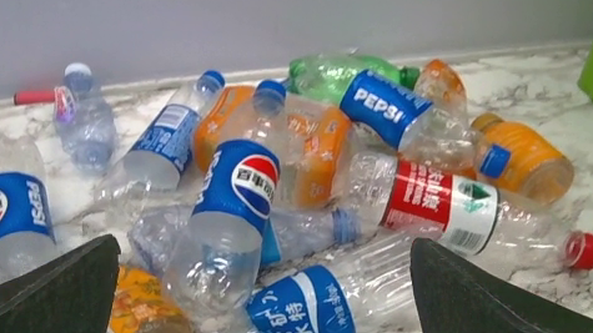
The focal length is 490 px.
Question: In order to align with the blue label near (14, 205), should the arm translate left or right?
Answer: Left.

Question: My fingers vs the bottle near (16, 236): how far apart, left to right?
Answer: Left by 0.216 metres.

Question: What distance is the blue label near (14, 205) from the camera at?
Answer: 0.422 metres.

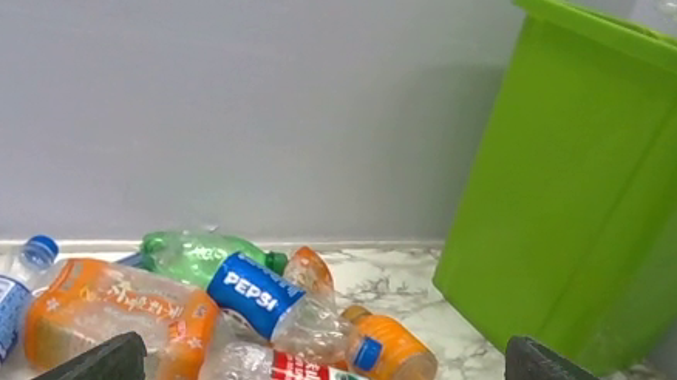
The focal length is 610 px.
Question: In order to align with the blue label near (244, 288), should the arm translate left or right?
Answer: Left.

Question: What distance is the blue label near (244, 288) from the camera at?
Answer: 0.560 metres.

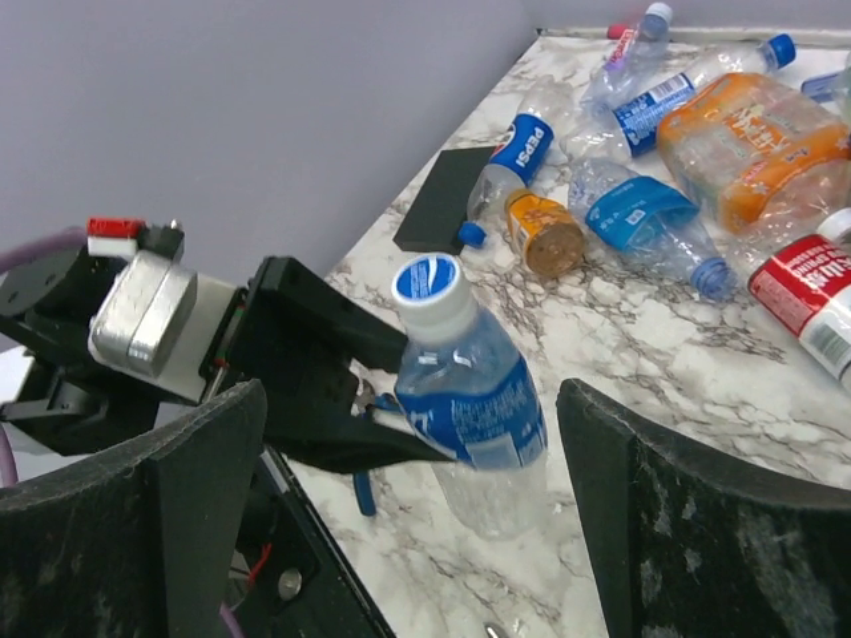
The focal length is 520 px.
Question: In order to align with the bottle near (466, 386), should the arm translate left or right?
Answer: Right.

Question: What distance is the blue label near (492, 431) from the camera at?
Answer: 0.231 metres.

